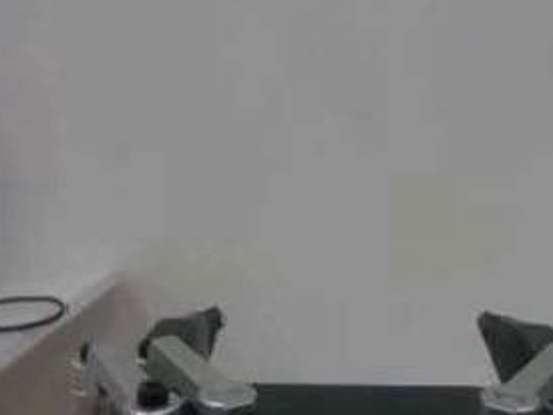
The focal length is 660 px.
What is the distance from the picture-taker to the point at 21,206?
0.736 m

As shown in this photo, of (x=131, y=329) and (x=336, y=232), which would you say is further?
(x=131, y=329)

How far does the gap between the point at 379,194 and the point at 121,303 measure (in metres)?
0.302

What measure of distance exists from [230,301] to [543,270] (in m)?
0.326

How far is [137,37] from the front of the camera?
2.241 feet

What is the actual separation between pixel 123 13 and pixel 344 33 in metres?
0.229

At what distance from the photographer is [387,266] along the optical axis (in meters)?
0.681

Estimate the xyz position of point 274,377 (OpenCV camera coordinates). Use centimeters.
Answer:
(0.0, 18.1, 72.5)

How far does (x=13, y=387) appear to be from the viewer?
0.779 m

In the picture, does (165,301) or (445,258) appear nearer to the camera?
(445,258)

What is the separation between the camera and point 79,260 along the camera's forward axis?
737mm

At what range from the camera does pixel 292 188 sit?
0.683 m

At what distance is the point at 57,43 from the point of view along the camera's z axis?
0.698 meters

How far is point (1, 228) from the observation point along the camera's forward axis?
2.443ft

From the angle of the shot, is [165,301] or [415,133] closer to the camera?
[415,133]

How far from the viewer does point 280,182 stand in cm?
68.4

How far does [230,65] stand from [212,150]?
89mm

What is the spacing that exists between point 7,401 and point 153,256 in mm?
247

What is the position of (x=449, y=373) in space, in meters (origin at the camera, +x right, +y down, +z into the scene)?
(0.181, 0.172, 0.689)

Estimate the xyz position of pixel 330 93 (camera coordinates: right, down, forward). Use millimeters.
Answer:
(56, -115, 659)

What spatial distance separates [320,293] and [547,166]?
264mm
